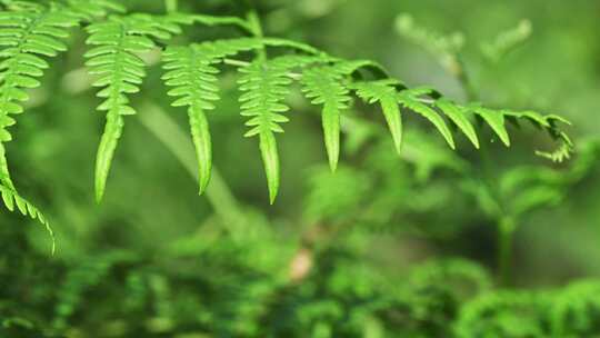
### which is deeper the surface at <125, 260> or the surface at <35, 56>
the surface at <125, 260>

### the depth at the fern leaflet at pixel <119, 75>?
about 411 mm

### distance from camera to the surface at <181, 69>?
about 419 mm

### Estimate, in the real 3D scene, the distance from the fern leaflet at pixel <119, 75> to the surface at <115, 100>.
about 11 mm

### Let me know the depth of the surface at <115, 100>.
about 404 mm

### Roughly how far is the surface at <181, 69> from the surface at <125, 260> in the actual scene?
about 141 mm

